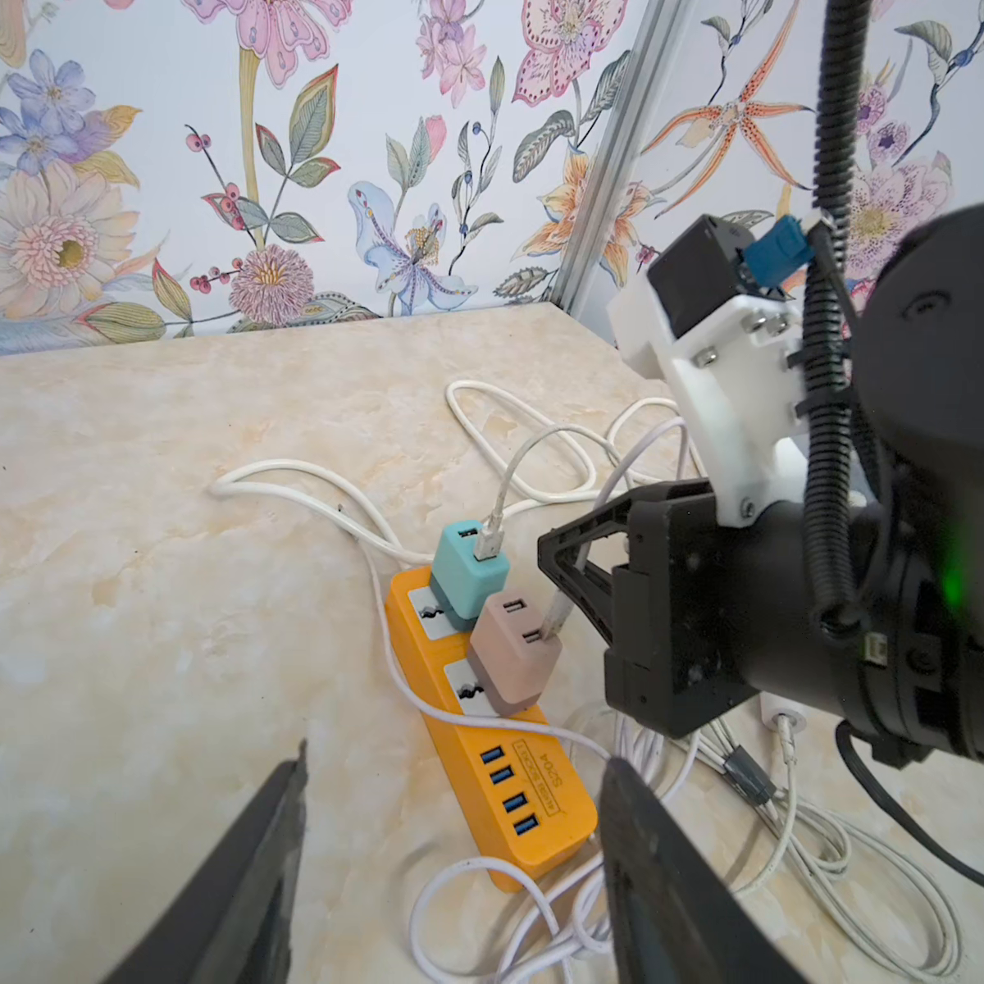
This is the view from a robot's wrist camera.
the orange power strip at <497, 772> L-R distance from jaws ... Right: 0.7 inches.
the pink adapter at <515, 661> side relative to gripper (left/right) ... Right.
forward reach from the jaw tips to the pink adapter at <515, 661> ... 5.3 inches.
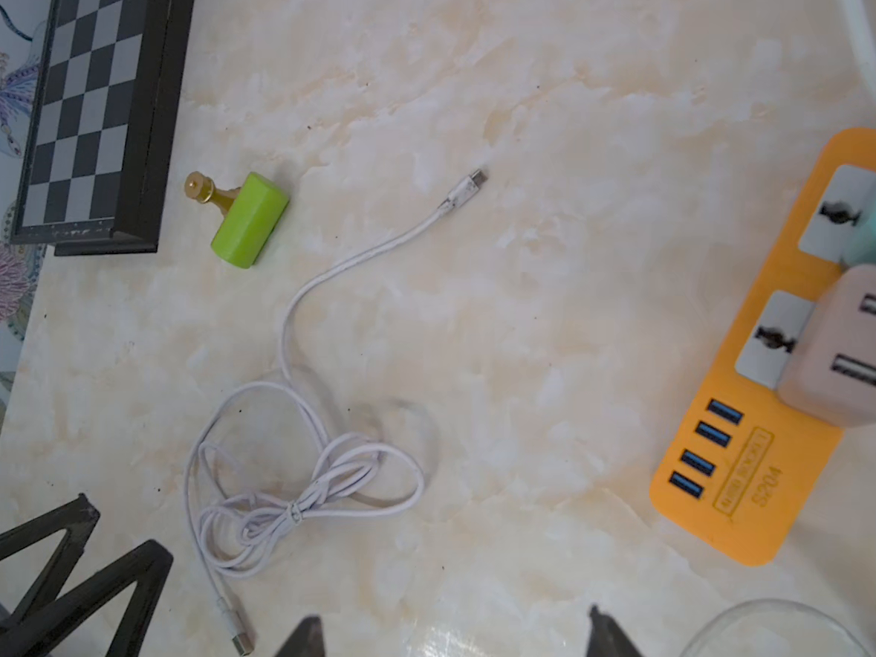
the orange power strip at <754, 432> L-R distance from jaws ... Right: 4.5 inches.
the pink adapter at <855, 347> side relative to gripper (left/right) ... Right.
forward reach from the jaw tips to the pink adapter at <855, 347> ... 2.9 inches.
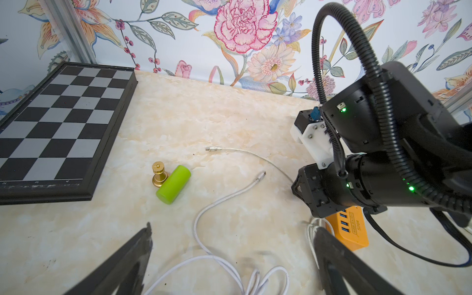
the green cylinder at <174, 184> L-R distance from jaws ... Left: 3.8 inches.
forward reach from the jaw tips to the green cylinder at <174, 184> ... 5.9 inches.
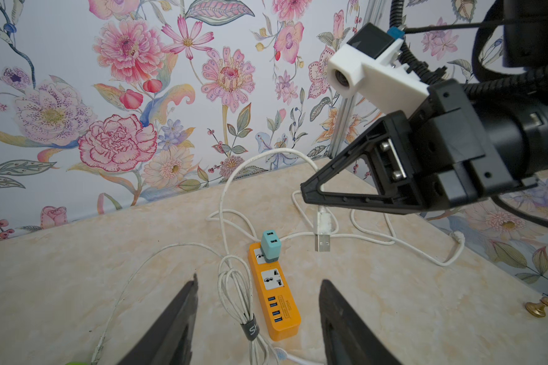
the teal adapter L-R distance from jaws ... Right: 0.8 inches.
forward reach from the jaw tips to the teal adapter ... 8.9 inches.
